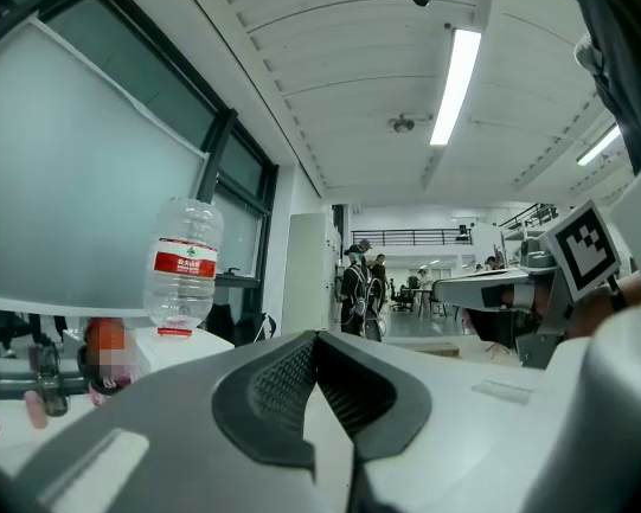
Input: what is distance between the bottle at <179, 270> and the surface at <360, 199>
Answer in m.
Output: 2.995 metres
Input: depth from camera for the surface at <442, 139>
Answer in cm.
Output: 138.7 centimetres
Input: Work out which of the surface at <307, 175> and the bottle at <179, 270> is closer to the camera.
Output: the bottle at <179, 270>
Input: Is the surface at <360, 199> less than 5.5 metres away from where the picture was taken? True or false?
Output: true
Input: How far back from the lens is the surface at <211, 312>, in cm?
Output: 144.7 centimetres
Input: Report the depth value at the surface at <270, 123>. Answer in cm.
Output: 144.2 centimetres
